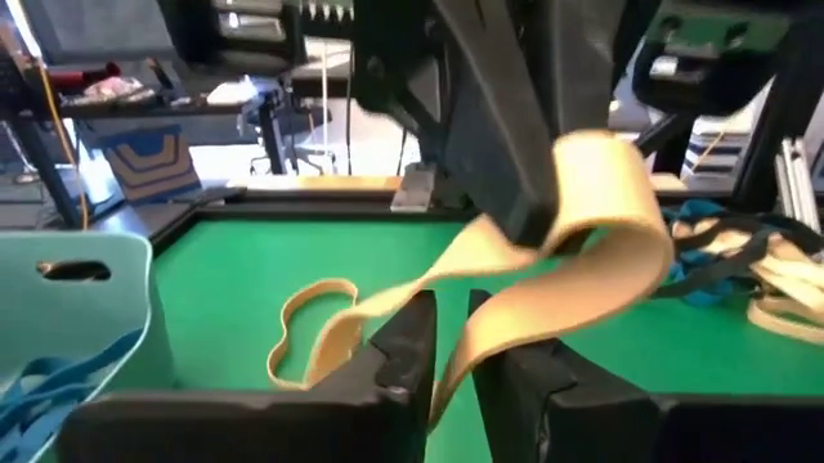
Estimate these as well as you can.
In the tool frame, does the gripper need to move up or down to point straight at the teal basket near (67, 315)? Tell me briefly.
It's down in the gripper's frame.

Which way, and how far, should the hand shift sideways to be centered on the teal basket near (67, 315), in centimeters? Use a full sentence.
The horizontal offset in the image from the tool tip to the teal basket near (67, 315) is 28.6 cm left.

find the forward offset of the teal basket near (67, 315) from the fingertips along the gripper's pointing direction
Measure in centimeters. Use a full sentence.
Moving straight along its axis, the tool tip reaches the level of the teal basket near (67, 315) after 18.7 cm.

